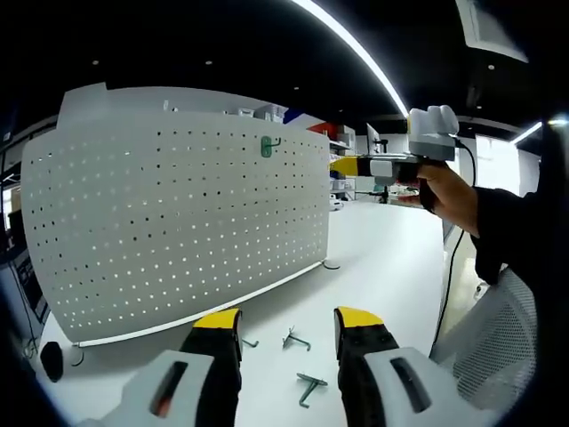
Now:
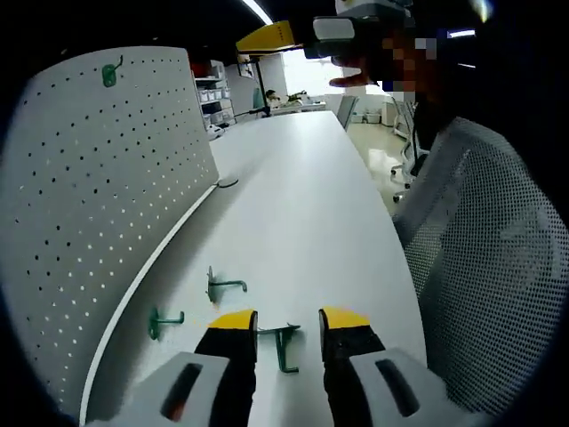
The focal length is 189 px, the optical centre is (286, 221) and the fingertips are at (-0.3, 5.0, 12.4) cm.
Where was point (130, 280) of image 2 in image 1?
[225, 301]
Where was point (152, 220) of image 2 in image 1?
[265, 270]
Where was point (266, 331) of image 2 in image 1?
[306, 377]
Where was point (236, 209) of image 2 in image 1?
[330, 289]
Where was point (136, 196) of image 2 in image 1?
[261, 249]
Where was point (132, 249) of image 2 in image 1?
[241, 283]
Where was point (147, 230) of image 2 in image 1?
[258, 276]
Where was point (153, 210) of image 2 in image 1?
[268, 264]
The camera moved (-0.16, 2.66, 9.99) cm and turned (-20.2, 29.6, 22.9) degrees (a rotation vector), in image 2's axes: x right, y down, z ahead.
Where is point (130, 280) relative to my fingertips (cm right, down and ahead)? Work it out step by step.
In image 1: (225, 301)
Lens distortion: too large to triangulate
Estimated depth ≈ 20.1 cm
Right of the camera ≈ -23.6 cm
Down from the camera ≈ 9.0 cm
Offset = (right, down, depth) - fingertips = (-23.6, 9.0, 20.1) - (-0.3, 5.0, 12.4) = (-23.3, 4.0, 7.7) cm
If I closed now, would that point be between the fingertips? no
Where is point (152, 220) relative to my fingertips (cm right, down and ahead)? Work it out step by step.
In image 1: (265, 270)
Lens distortion: too large to triangulate
Estimated depth ≈ 25.7 cm
Right of the camera ≈ -22.4 cm
Down from the camera ≈ -0.2 cm
Offset = (right, down, depth) - fingertips = (-22.4, -0.2, 25.7) - (-0.3, 5.0, 12.4) = (-22.1, -5.2, 13.3) cm
If I closed now, would that point be between the fingertips? no
